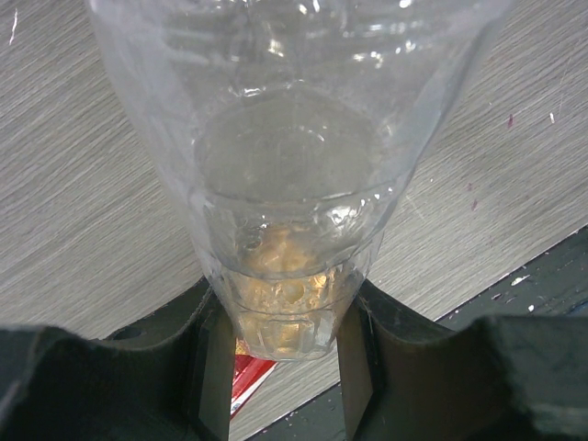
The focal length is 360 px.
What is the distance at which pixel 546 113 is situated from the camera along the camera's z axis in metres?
0.29

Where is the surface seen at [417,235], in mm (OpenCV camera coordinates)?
(101, 11, 297)

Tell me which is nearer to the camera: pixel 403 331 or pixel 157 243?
pixel 403 331

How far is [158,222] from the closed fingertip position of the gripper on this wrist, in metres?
0.17

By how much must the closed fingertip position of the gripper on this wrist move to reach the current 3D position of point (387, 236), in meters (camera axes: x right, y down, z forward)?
(0.079, -0.007, 0.148)

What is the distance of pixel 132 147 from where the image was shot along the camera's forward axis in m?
0.28

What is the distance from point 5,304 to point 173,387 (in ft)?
1.03

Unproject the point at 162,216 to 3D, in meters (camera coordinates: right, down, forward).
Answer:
(-0.105, -0.005, 0.284)

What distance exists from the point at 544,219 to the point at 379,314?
0.29 m

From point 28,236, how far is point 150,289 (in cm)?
10.2

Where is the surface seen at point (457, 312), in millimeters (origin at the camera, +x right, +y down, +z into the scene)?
(140, 78, 308)

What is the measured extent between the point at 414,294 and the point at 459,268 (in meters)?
0.04

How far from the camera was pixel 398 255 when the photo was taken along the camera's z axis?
29.9cm

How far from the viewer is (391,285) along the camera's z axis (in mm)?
302

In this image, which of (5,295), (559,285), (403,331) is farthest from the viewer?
(559,285)

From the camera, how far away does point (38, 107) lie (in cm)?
26.8

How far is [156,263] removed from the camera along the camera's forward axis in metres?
0.29

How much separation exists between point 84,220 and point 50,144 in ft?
0.20

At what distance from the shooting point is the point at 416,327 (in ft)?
0.26

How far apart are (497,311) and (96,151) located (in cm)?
35.6

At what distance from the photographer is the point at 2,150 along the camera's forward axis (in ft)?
0.89

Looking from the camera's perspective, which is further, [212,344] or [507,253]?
[507,253]

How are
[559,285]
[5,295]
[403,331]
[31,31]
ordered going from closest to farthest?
1. [403,331]
2. [31,31]
3. [5,295]
4. [559,285]

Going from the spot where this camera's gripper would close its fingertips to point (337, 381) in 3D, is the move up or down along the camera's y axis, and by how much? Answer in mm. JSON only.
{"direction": "down", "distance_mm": 120}

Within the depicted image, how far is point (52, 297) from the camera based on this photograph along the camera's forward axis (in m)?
0.29

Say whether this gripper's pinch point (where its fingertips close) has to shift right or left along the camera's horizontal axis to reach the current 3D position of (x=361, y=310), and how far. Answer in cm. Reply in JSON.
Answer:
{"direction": "right", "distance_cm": 2.0}
